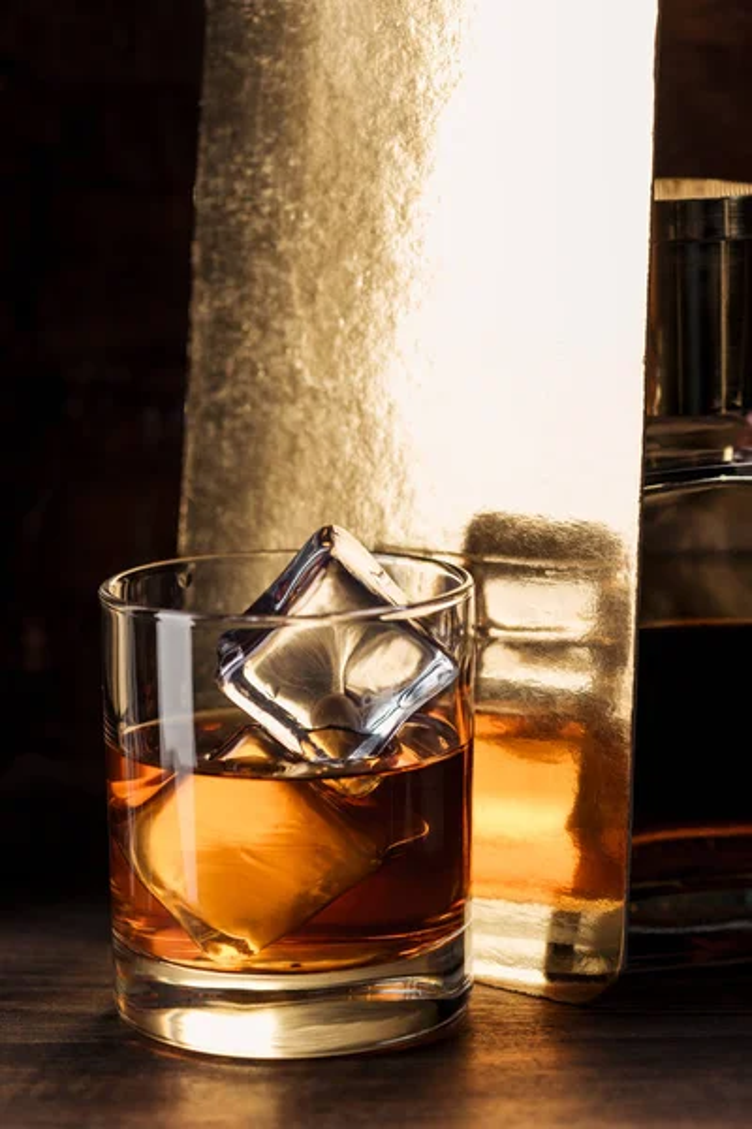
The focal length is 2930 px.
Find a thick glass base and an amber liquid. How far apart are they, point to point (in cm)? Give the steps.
Thick glass base: at (296, 1005), depth ~ 64.1 cm
Amber liquid: at (286, 858), depth ~ 63.3 cm
Offset across the image ~ 3.3 cm
Depth offset = 64.1 - 63.3 = 0.8 cm
Straight-line distance = sqrt(offset across the image**2 + depth offset**2) = sqrt(3.3**2 + 0.8**2) = 3.4 cm
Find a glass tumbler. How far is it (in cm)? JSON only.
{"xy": [281, 828], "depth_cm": 63.3}
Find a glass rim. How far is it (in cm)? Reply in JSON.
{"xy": [290, 621], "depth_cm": 63.2}
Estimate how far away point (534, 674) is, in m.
0.68
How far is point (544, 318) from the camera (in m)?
0.67
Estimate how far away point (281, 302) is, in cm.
73.2
